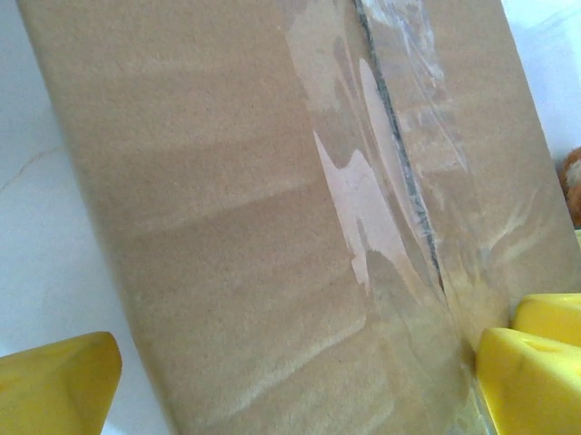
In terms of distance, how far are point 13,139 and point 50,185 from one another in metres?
0.029

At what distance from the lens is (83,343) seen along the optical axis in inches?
3.28

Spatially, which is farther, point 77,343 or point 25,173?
point 25,173

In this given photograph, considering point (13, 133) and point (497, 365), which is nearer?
point (497, 365)

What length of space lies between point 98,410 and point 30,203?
144 millimetres

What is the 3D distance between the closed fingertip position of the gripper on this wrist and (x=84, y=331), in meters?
0.149

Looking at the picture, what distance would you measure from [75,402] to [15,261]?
13.8 cm

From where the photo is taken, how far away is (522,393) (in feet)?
0.252

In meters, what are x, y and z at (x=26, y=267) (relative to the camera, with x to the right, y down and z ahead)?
(-0.135, 0.026, 0.181)

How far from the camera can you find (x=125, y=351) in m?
0.193

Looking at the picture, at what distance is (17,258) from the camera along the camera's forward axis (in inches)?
7.06

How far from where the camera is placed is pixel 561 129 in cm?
44.1

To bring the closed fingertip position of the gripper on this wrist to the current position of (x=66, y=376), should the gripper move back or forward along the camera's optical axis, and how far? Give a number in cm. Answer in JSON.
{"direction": "back", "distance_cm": 1.9}

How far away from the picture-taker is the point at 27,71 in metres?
0.191

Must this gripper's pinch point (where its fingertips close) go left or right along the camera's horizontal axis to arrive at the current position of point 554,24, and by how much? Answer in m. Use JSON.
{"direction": "right", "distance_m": 0.345}

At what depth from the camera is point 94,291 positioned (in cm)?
19.3

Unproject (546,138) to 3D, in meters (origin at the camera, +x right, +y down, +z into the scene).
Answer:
(0.307, -0.095, 0.424)

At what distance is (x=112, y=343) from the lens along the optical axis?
9.2cm

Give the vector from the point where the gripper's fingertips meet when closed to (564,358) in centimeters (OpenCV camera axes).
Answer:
(5.5, -0.6, -2.0)

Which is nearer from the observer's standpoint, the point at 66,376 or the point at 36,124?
the point at 66,376

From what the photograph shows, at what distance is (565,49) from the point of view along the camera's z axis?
47.1cm

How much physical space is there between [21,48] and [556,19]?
1.961 feet

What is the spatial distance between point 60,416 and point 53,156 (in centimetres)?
16.2

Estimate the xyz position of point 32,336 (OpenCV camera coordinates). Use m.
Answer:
(-0.131, 0.060, 0.178)

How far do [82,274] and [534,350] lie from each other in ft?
0.662
